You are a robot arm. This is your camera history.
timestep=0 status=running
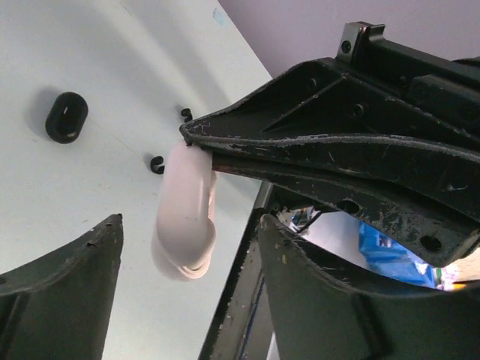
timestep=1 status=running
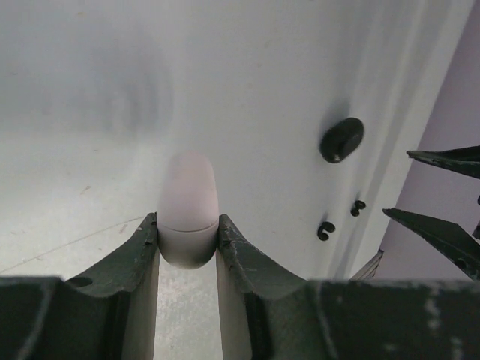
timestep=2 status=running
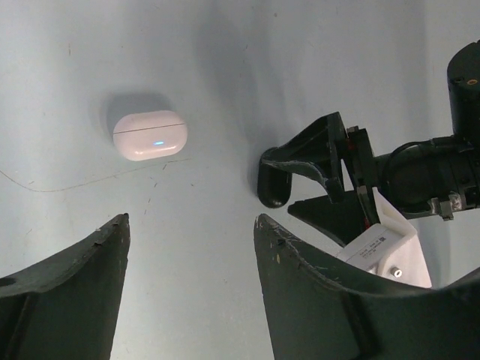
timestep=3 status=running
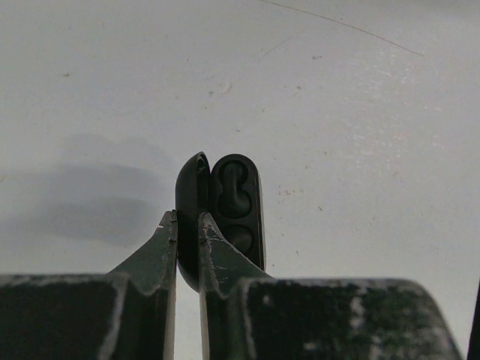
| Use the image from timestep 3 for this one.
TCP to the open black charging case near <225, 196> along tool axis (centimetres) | 1.0 |
